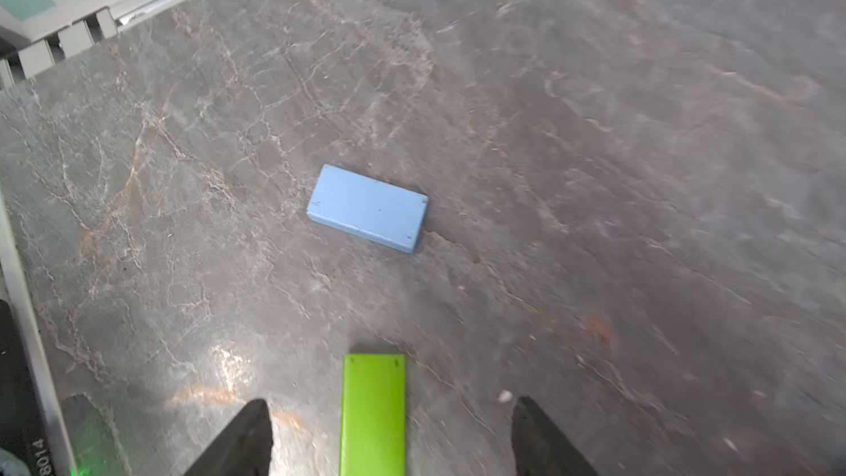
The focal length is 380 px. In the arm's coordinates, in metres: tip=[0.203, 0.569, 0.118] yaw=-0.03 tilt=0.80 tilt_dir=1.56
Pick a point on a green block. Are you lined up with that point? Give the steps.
Green block: at (373, 399)
Spot straight below the gripper: (397, 396)
Error right in the picture ≈ -0.011 m
Error up in the picture ≈ -0.001 m
Picture right, in the arm's axes = (cos(yaw), sin(yaw)) = (cos(-0.03), sin(-0.03)) = (1.000, -0.030)
Picture up, in the arm's axes = (-sin(yaw), cos(yaw)) = (0.030, 1.000)
Move = error right × picture right + error up × picture up = -0.011 × (1.000, -0.030) + (-0.001) × (0.030, 1.000) = (-0.011, -0.001) m
Goal = tip + move = (0.203, 0.569) + (-0.011, -0.001) = (0.192, 0.568) m
Length of the move = √((-0.011)² + (-0.001)²) = 0.011 m
Lined up (within 0.02 m)? 0.011 < 0.02, so yes
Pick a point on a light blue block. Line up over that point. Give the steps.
Light blue block: at (357, 204)
Spot straight below the gripper: (397, 396)
Error right in the picture ≈ -0.022 m
Error up in the picture ≈ 0.087 m
Picture right, in the arm's axes = (cos(yaw), sin(yaw)) = (cos(-0.03), sin(-0.03)) = (1.000, -0.030)
Picture up, in the arm's axes = (-sin(yaw), cos(yaw)) = (0.030, 1.000)
Move = error right × picture right + error up × picture up = -0.022 × (1.000, -0.030) + 0.087 × (0.030, 1.000) = (-0.019, 0.088) m
Goal = tip + move = (0.203, 0.569) + (-0.019, 0.088) = (0.184, 0.657) m
Length of the move = √((-0.019)² + 0.088²) = 0.090 m
Lined up before moving (within 0.02 m)? 0.090 ≥ 0.02, so no
